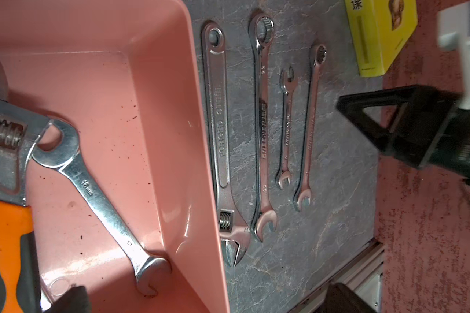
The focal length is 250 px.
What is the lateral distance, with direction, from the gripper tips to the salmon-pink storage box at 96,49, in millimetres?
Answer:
left by 85 millimetres
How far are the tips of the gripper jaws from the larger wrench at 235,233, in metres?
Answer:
0.197 metres
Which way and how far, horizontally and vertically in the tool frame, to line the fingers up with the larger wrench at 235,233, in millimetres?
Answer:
right by 33 millimetres, down by 115 millimetres
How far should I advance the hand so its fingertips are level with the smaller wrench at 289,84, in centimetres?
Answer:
27.2 centimetres
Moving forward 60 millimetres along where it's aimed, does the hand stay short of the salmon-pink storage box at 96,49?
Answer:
yes
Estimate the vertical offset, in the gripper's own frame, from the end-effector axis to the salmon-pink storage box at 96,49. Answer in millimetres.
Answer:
up by 71 millimetres
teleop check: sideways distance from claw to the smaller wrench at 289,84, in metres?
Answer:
right by 0.109 metres
